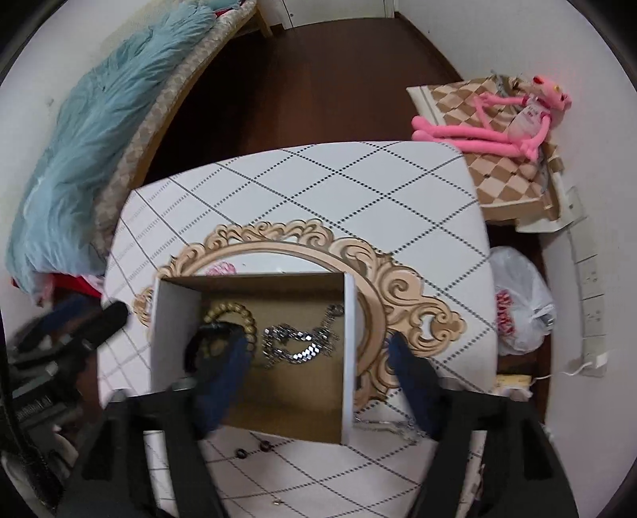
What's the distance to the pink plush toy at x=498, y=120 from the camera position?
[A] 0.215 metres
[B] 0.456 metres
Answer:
[B]
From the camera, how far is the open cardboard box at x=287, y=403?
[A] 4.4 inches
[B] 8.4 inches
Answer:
[B]
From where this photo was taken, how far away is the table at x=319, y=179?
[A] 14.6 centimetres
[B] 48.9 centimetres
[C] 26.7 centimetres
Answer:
[C]
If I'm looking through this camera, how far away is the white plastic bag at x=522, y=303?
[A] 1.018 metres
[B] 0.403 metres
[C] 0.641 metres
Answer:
[B]
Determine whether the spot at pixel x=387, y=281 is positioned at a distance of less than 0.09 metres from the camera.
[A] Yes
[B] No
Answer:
[B]
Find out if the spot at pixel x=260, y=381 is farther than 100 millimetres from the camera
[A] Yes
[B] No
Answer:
[A]
